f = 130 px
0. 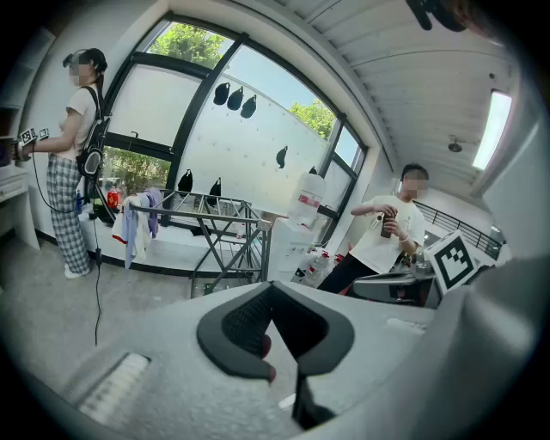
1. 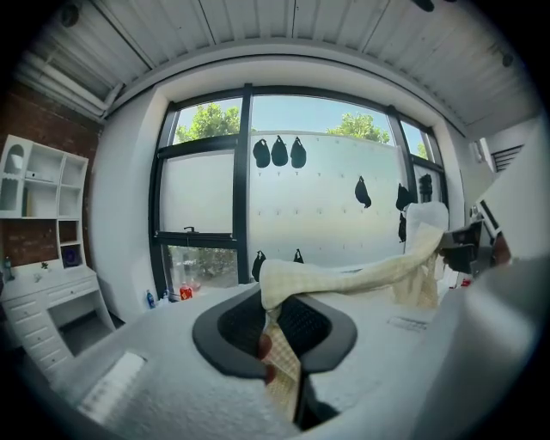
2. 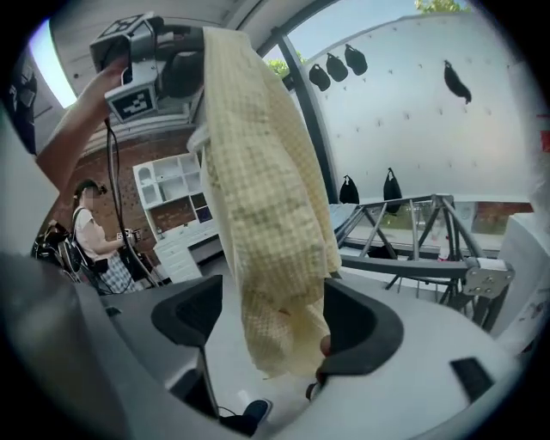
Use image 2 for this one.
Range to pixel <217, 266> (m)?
2.01 m
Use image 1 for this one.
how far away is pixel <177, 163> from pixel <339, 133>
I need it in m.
1.54 m
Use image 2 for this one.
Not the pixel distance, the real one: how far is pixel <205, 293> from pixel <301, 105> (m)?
1.20 m
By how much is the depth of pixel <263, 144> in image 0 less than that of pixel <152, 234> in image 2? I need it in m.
0.30 m
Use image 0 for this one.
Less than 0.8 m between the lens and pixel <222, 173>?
no
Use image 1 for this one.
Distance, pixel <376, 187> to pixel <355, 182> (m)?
0.24 m
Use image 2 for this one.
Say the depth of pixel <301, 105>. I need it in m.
0.81 m
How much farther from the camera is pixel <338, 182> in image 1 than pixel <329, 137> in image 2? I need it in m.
0.15 m
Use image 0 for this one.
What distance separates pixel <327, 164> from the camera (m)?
1.72 m
